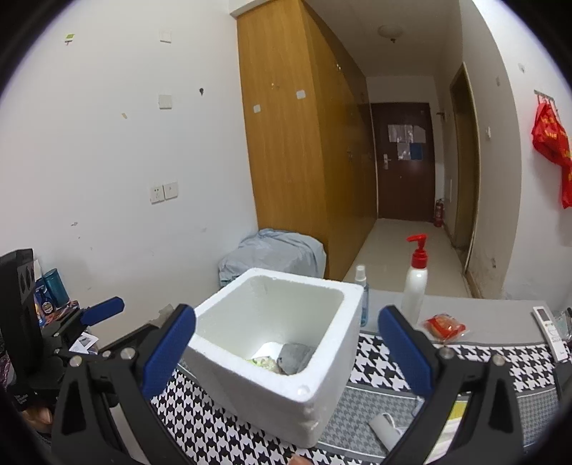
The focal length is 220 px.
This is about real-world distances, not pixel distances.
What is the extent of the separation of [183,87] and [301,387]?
149.1 cm

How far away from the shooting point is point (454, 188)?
2190mm

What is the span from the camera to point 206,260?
1.343 meters

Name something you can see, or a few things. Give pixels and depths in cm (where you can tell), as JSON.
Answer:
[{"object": "foam box", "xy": [279, 390], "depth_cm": 14.0}, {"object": "houndstooth cloth", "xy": [215, 429]}]

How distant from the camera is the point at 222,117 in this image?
1.284 m

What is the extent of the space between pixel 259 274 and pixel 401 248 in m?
2.550

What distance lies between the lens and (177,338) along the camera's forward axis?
85 mm

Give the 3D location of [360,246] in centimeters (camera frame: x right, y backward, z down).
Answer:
(86.6, -248.2, 4.2)

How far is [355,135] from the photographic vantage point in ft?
6.848

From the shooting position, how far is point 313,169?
1.373 metres

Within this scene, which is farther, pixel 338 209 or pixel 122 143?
pixel 338 209

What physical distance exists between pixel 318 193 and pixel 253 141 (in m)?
0.640

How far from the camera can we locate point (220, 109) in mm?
1255

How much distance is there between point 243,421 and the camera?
0.236 m

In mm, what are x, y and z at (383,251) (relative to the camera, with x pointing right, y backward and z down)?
(1140, -2406, 92)

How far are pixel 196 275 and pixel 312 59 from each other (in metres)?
1.647

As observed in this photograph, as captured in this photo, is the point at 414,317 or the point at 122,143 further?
the point at 122,143
